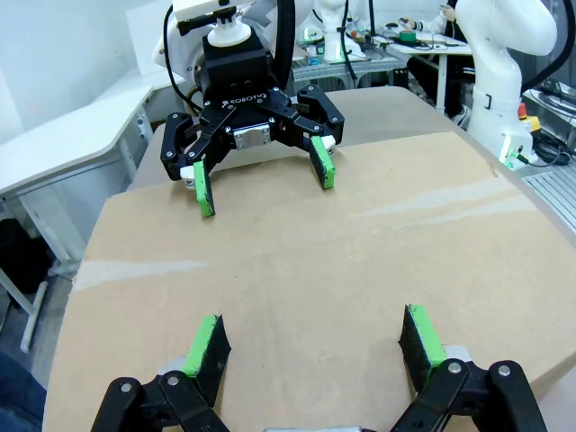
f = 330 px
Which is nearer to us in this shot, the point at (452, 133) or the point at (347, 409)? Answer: the point at (347, 409)
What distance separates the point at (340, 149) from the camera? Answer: about 29.0 centimetres
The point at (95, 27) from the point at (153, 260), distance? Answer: about 254.5 centimetres
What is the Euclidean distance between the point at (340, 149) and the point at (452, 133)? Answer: about 12.4 centimetres
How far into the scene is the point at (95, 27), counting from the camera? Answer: about 181.0 centimetres
